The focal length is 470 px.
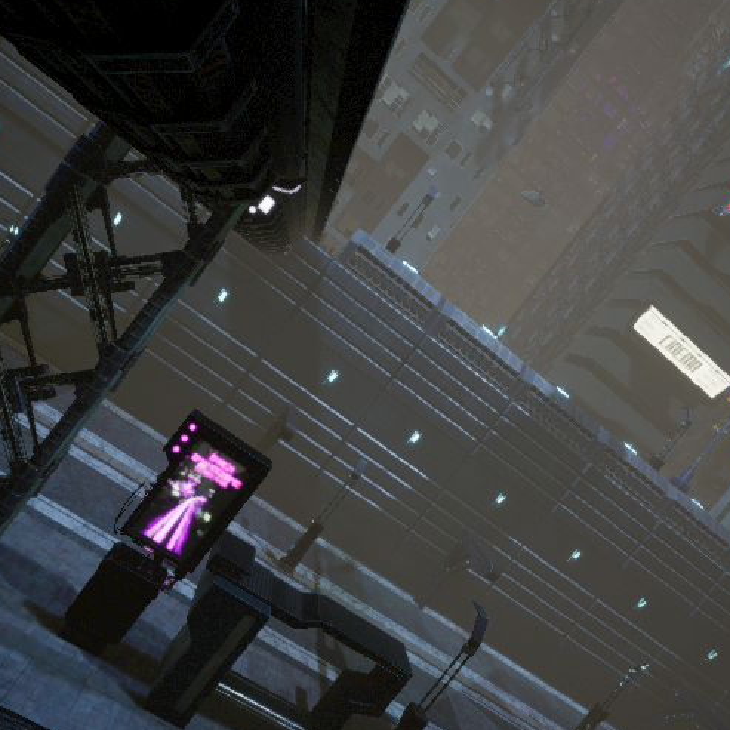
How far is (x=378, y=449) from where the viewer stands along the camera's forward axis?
24799 millimetres

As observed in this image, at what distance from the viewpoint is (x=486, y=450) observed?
84.0ft

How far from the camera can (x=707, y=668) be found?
30193mm

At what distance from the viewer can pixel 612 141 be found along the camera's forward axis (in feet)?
208

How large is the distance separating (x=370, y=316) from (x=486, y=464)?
10250 millimetres

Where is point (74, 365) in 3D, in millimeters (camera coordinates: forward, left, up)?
(22417, 13675, 18)

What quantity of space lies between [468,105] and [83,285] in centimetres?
3549

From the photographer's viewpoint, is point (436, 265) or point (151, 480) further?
point (436, 265)

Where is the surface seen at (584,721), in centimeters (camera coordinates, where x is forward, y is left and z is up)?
(2368, -1087, -1766)

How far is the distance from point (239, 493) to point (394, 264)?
15875mm

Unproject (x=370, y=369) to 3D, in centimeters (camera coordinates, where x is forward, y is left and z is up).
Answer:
(2407, -31, -21)

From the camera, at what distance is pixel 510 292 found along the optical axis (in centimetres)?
6961

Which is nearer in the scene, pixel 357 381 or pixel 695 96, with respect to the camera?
pixel 357 381

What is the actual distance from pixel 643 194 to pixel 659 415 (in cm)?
2027

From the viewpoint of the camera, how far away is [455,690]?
20928 millimetres

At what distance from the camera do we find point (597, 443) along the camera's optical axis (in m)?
26.9

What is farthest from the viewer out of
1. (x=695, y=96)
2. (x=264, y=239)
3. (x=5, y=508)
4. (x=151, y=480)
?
(x=695, y=96)

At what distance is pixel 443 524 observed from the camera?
25985 millimetres

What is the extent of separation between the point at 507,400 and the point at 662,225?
28.6 meters

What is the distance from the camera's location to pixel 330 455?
24565mm

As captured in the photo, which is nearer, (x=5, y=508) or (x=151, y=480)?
(x=5, y=508)

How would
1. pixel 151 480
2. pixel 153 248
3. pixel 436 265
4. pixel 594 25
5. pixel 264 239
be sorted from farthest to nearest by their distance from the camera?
pixel 436 265 > pixel 594 25 > pixel 153 248 > pixel 151 480 > pixel 264 239

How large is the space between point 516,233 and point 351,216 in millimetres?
30502
